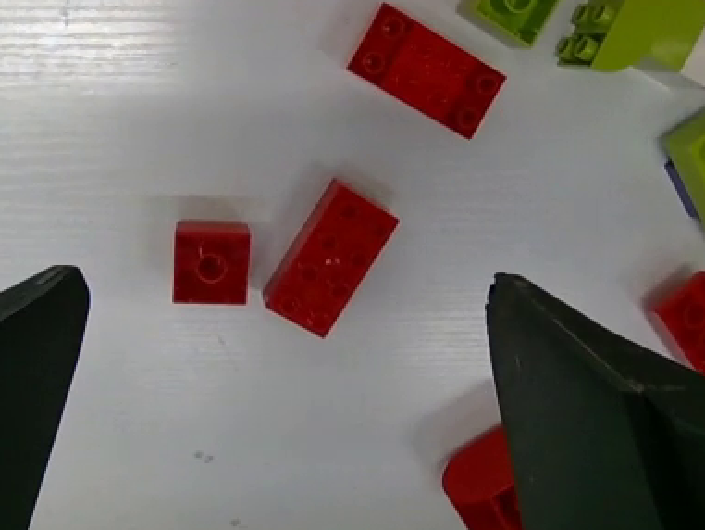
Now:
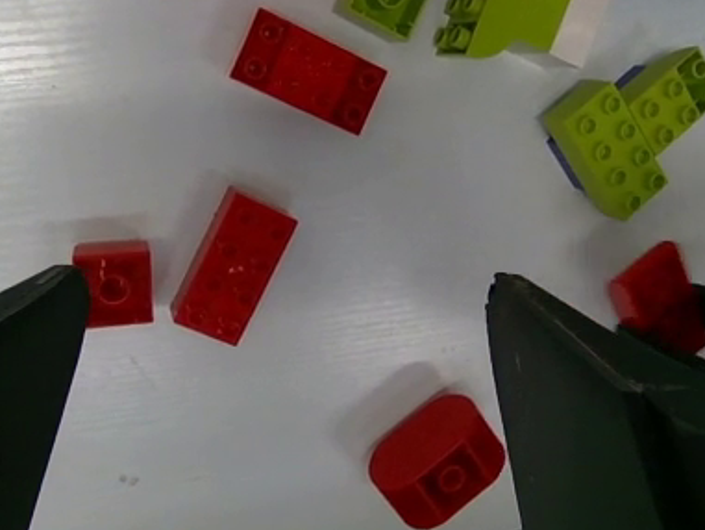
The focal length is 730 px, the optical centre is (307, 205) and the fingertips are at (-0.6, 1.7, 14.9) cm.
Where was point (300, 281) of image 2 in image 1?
[395, 281]
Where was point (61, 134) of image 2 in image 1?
[176, 111]
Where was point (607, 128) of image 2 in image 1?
out of view
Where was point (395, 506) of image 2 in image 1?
[465, 520]
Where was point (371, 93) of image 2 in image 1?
[487, 98]
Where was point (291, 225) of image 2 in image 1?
[391, 223]
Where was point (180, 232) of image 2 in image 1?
[281, 219]
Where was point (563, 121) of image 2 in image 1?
[686, 145]
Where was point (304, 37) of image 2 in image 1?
[425, 36]
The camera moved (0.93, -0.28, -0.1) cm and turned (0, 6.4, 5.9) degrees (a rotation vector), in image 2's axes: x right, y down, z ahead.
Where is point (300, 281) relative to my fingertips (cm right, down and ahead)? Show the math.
Same point in image 1: (395, 281)
Lens distortion: small
With the camera's turn undone = (395, 281) rotated by (0, -6.4, -5.9) degrees = (320, 275)
Disparity in x = 320 - 300 = 20 px
Pixels from centre = 320 - 307 = 13 px
Depth = (focal length × move right - pixels from centre × move ahead) / disparity = (730 × 0.93 - 13 × (-0.1)) / 20 = (678.9 - (-1.3)) / 20 = 680.2 / 20 = 34.0 cm
Right of the camera = (x - centre x) × depth / focal length = (300 - 307) × 34.0 / 730 = -0.3 cm
Down from the camera = (y - centre y) × depth / focal length = (281 - 205) × 34.0 / 730 = 3.5 cm
From the fingertips = (right, down, depth) - fingertips = (-0.3, 3.5, 34.0) - (-0.6, 1.7, 14.9) = (0.3, 1.8, 19.1) cm
Between the fingers? no
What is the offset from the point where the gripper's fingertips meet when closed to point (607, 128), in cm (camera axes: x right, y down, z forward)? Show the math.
Same point in image 1: out of view, so can't triangulate
Estimated depth ≈ 34.4 cm
Right of the camera ≈ 14.3 cm
Down from the camera ≈ -3.6 cm
From the fingertips = (right, down, depth) - fingertips = (14.3, -3.6, 34.4) - (-0.6, 1.7, 14.9) = (14.9, -5.3, 19.5) cm
Between the fingers? no
